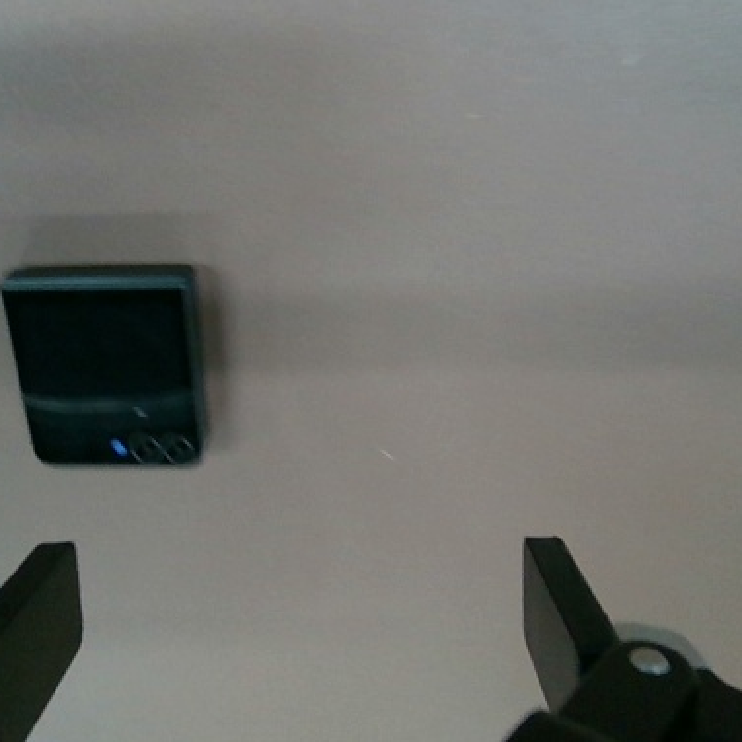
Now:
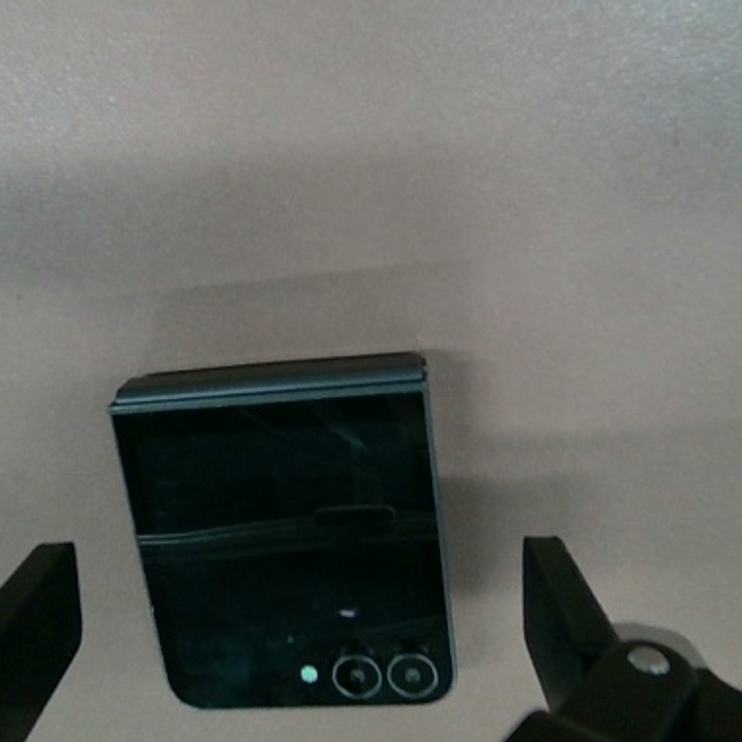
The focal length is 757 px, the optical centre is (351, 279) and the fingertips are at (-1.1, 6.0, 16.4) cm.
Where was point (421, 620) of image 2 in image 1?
[182, 416]
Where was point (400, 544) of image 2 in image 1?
[169, 372]
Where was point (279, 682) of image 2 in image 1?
[95, 447]
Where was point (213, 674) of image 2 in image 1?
[61, 446]
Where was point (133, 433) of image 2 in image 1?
[17, 303]
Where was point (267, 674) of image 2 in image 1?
[93, 446]
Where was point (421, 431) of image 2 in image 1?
[182, 310]
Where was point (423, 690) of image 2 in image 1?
[185, 460]
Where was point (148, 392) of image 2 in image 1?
[26, 277]
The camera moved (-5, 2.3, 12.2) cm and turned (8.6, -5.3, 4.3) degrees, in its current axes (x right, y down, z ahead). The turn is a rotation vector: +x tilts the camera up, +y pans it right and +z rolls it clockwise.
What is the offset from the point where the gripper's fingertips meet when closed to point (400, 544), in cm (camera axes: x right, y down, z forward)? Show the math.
Match in image 1: (169, 372)
Lens distortion: small
With the camera's turn undone = (169, 372) rotated by (-8.6, 5.3, -4.3) degrees = (249, 499)
Parallax in x = 249 − 400 = -151 px
Pixels from centre = 249 − 351 = -102 px
Depth = (focal length × move right − pixels from centre × move ahead) / parallax = (757 × (-5) − (-102) × 12.2) / (-151) = (-3785 − (-1244.4)) / (-151) = -2540.6 / (-151) = 16.8 cm
Right of the camera = (x − centre x) × depth / focal length = (400 − 351) × 16.8 / 757 = 1.1 cm
Down from the camera = (y − centre y) × depth / focal length = (544 − 279) × 16.8 / 757 = 5.9 cm
Offset = (right, down, depth) − fingertips = (1.1, 5.9, 16.8) − (-1.1, 6.0, 16.4) = (2.2, -0.1, 0.4) cm
Between the fingers? maybe
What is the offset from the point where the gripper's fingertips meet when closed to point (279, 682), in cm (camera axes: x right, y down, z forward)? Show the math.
Match in image 1: (95, 447)
Lens distortion: small
With the camera's turn undone = (95, 447) rotated by (-8.6, 5.3, -4.3) degrees = (179, 582)
Parallax in x = 179 − 279 = -100 px
Pixels from centre = 179 − 351 = -172 px
Depth = (focal length × move right − pixels from centre × move ahead) / parallax = (757 × (-5) − (-172) × 12.2) / (-100) = (-3785 − (-2098.4)) / (-100) = -1686.6 / (-100) = 16.9 cm
Right of the camera = (x − centre x) × depth / focal length = (279 − 351) × 16.9 / 757 = -1.6 cm
Down from the camera = (y − centre y) × depth / focal length = (682 − 279) × 16.9 / 757 = 9.0 cm
Offset = (right, down, depth) − fingertips = (-1.6, 9.0, 16.9) − (-1.1, 6.0, 16.4) = (-0.5, 3.0, 0.5) cm
Between the fingers? no
